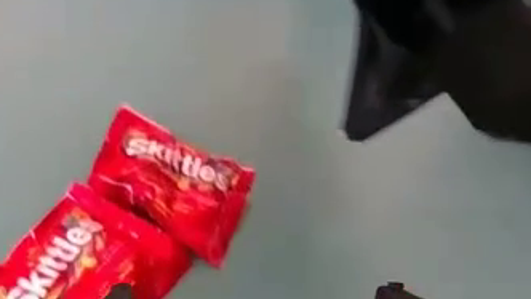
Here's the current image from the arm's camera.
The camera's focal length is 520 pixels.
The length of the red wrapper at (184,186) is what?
78 mm.
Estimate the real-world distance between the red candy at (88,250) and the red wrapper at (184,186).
63 mm.
